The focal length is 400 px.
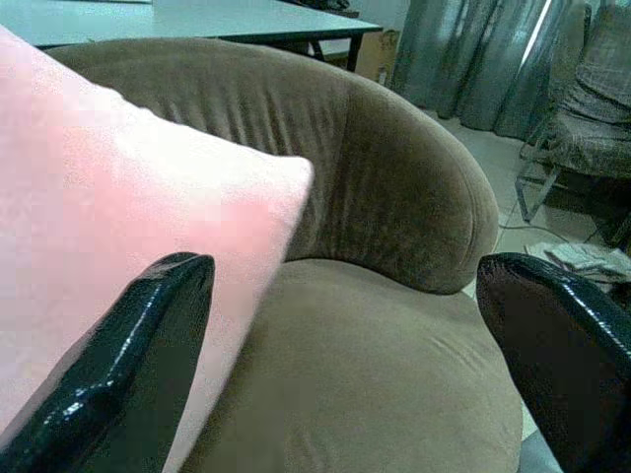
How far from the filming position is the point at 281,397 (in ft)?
1.685

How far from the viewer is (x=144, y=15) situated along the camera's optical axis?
0.891 m

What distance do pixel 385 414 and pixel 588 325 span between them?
49.2 centimetres

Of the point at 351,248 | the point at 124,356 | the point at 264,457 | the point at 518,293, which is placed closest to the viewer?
the point at 124,356

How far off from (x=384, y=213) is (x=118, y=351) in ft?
2.279

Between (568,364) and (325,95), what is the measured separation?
708 mm

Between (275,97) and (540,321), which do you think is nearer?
(540,321)

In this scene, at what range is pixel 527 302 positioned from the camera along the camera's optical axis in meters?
0.083

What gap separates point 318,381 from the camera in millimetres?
537

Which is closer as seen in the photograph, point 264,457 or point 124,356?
point 124,356

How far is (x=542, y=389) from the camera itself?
8.1 centimetres

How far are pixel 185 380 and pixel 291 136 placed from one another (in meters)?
0.654

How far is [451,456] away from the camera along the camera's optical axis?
1.605 feet

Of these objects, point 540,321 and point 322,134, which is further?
point 322,134

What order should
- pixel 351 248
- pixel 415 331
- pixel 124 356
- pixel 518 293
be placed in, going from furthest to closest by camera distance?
pixel 351 248
pixel 415 331
pixel 518 293
pixel 124 356

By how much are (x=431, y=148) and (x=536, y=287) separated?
0.655 meters

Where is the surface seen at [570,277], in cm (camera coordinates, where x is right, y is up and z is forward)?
(4.9, -0.8, 7.7)

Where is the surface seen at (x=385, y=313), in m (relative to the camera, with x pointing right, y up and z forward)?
(0.120, -0.135, 0.678)

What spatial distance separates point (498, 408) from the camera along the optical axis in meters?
0.567

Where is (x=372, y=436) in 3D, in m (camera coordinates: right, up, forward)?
(0.070, -0.244, 0.483)

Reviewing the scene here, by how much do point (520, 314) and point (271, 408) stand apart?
471mm

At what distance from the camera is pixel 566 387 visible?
0.073m

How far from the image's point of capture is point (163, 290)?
0.075 meters
